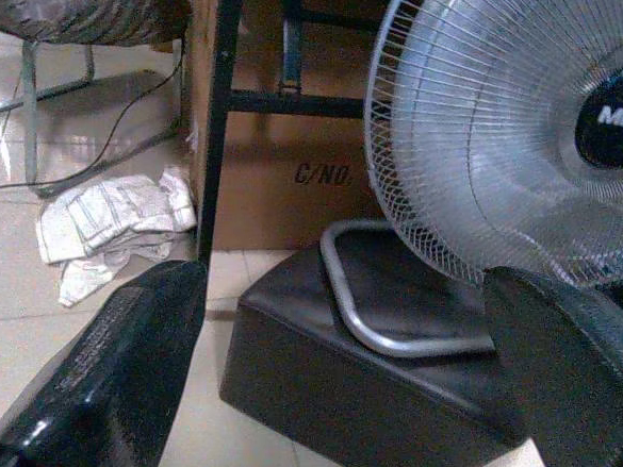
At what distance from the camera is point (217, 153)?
61.7 cm

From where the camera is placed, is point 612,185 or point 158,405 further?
point 612,185

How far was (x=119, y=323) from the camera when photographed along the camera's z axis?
0.226 feet

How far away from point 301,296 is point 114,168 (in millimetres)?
763

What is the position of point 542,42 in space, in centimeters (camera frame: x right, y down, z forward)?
(20.2, -16.8, 38.5)

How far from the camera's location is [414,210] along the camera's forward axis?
0.464 metres

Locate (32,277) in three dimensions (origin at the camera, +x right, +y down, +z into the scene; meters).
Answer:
(-0.544, 0.085, 0.856)

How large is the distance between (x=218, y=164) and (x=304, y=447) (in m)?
0.495

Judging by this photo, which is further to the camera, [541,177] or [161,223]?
[161,223]

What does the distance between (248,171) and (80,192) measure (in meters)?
0.419

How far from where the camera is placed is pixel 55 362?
6.5 cm

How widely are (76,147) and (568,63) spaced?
1121mm

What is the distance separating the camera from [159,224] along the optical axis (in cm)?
88.9

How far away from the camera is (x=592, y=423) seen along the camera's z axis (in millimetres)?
66

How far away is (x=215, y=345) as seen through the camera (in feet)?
2.747

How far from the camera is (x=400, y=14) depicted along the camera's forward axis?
0.390 metres

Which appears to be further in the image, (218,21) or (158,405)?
(218,21)

